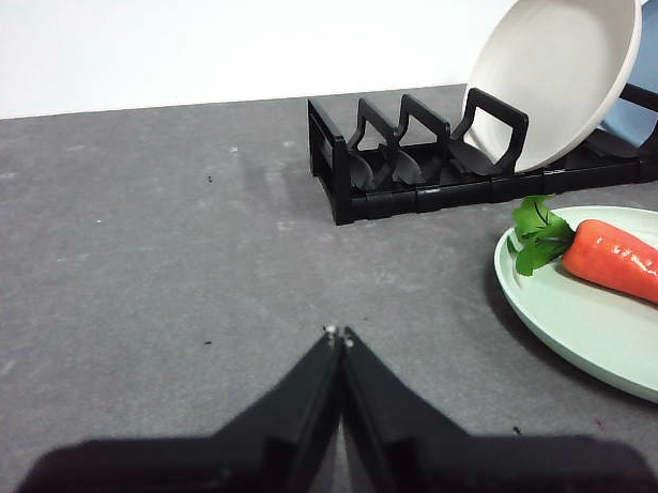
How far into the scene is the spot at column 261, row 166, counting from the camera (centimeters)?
Approximately 52.9 cm.
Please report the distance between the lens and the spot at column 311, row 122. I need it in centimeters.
Approximately 48.8 cm.
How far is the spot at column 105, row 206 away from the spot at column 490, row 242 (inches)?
Approximately 13.6 in.
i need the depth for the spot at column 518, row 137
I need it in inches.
Approximately 16.9 in.
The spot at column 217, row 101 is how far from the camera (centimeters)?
Approximately 74.1 cm.
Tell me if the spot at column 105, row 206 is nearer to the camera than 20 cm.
Nope.
